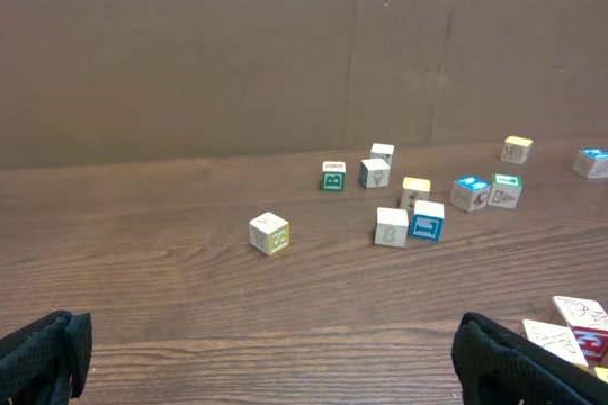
If the robot grabbed at the view's centre and missed the small green-lettered wooden cube @ (506, 192), which way should the next attempt move, right or left?
right
Turn this picture through a full turn: is the small green-lettered wooden cube @ (506, 192) then on the right or left of it?
right
For an arm entering from the left edge of the camera's view, which of the teal-lettered cube @ (332, 168) or the blue-and-white cube @ (428, 219) is first in line?
the teal-lettered cube
If the blue-and-white cube @ (428, 219) drifted to the right in the image and the teal-lettered cube @ (332, 168) didn't move, would the two get closer horizontally?
no
